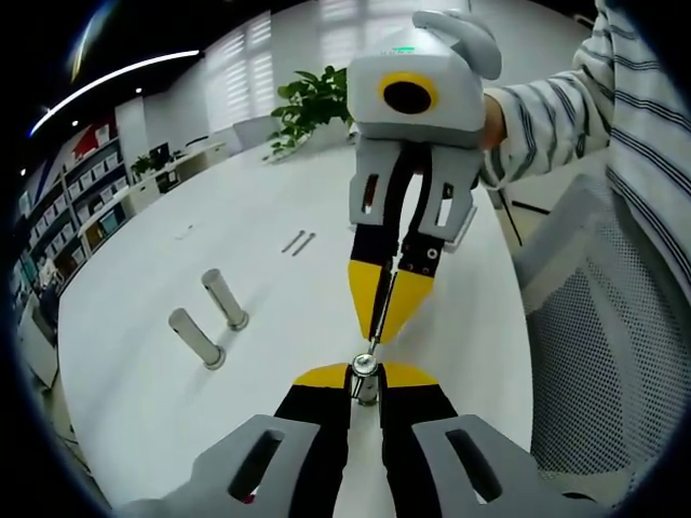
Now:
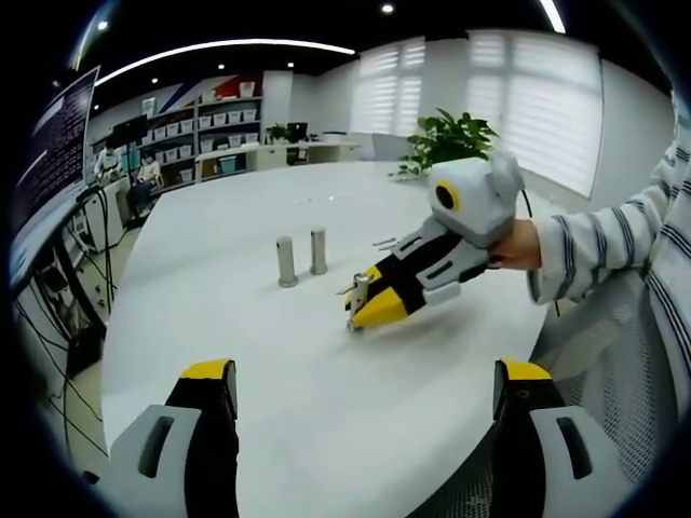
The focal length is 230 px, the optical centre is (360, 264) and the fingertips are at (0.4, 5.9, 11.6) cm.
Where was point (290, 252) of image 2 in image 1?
[193, 325]
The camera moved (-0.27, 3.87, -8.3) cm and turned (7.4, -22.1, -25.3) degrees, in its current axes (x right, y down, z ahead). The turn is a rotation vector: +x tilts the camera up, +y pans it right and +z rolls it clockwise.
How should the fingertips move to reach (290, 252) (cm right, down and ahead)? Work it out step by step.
In image 1: (193, 325)
Lens distortion: significant, but it mostly cancels in the depth
Without the rotation = (193, 325) rotated by (-7.4, 22.1, 25.3) degrees = (286, 294)
Parallax in y = 294 − 252 = 42 px
Pixels from centre = 294 − 264 = 30 px
Depth = (focal length × move down − pixels from centre × move ahead) / parallax = (230 × 3.87 − 30 × (-8.3)) / 42 = (890.1 − (-249)) / 42 = 1139.1 / 42 = 27.1 cm
Right of the camera ≈ -8.5 cm
Down from the camera ≈ -1.5 cm
Offset = (right, down, depth) − fingertips = (-8.5, -1.5, 27.1) − (0.4, 5.9, 11.6) = (-8.9, -7.4, 15.5) cm
Between the fingers? no
